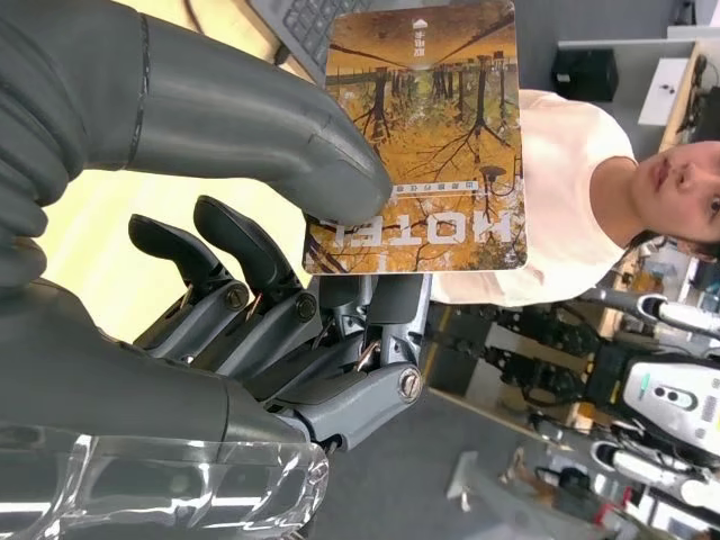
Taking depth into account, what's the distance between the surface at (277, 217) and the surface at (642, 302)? 1846 millimeters.
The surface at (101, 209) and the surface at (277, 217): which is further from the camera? The surface at (277, 217).
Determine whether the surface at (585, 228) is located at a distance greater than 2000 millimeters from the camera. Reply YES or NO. NO.
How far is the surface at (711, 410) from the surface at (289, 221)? 1749 millimeters.
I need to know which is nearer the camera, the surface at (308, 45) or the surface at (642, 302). The surface at (308, 45).
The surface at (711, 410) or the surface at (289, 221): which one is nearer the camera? The surface at (289, 221).
